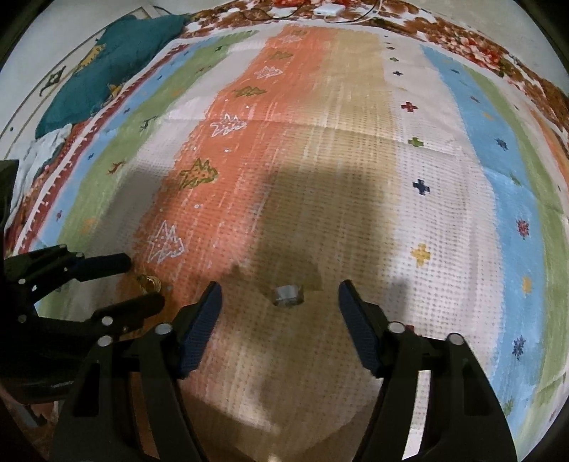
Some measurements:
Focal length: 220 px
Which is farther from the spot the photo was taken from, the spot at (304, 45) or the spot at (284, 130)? The spot at (304, 45).
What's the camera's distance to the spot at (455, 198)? 14.0 centimeters.
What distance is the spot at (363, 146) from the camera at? 17.3 centimeters.
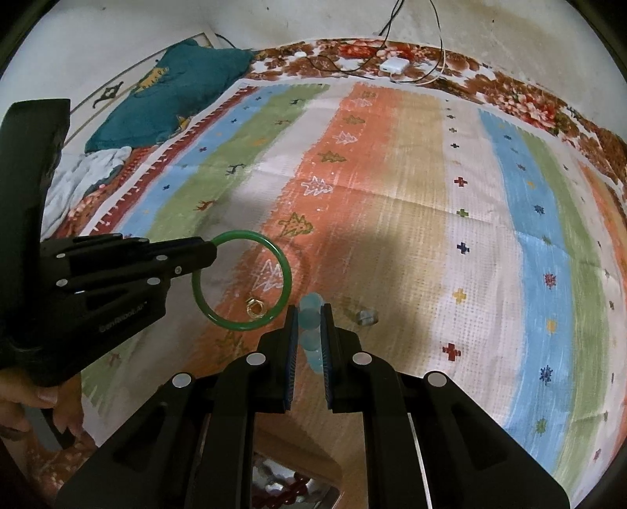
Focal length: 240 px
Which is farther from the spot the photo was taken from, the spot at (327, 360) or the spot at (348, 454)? The spot at (348, 454).
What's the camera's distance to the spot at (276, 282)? 24.0 centimeters.
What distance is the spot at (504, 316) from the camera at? 18.1 centimeters.
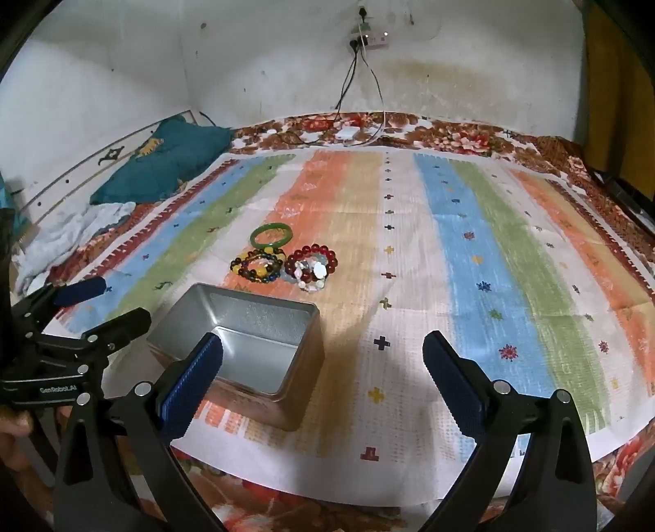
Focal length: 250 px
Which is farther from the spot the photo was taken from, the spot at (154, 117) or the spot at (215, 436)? The spot at (154, 117).
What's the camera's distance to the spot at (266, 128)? 103.3 centimeters.
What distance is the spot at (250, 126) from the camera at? 108.3 centimeters.
